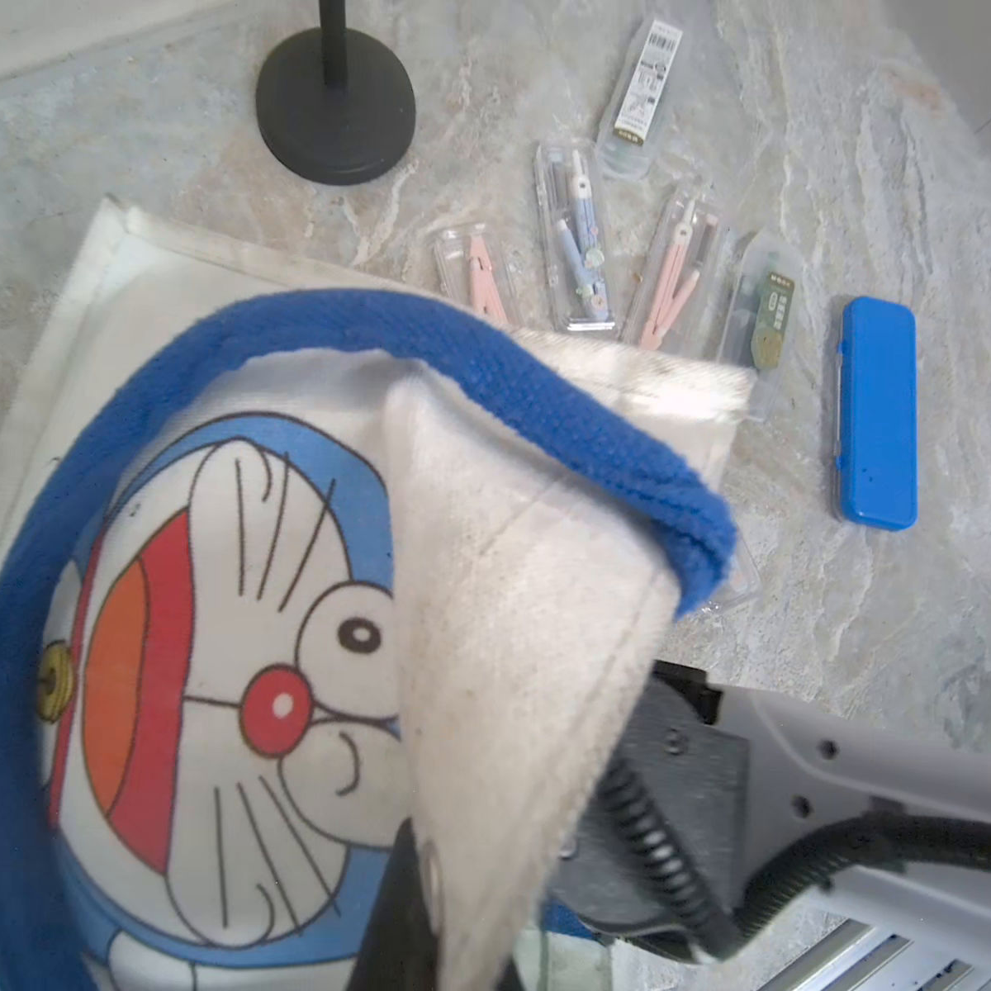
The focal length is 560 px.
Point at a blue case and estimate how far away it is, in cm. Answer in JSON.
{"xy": [878, 431], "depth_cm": 37.8}
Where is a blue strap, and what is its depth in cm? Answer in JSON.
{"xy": [636, 480], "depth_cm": 10.3}
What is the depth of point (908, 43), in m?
0.470
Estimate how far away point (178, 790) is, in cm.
12.3
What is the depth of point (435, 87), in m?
0.411
